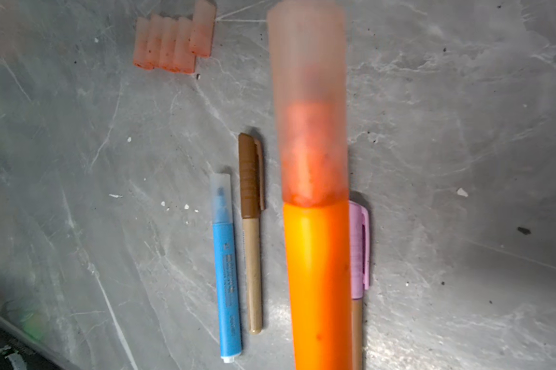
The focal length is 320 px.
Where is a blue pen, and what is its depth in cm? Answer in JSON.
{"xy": [221, 196], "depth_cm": 24.5}
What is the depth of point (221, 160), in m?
0.256
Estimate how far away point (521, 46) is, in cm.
17.6
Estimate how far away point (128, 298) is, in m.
0.302
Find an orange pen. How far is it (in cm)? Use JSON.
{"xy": [305, 20], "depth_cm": 5.6}
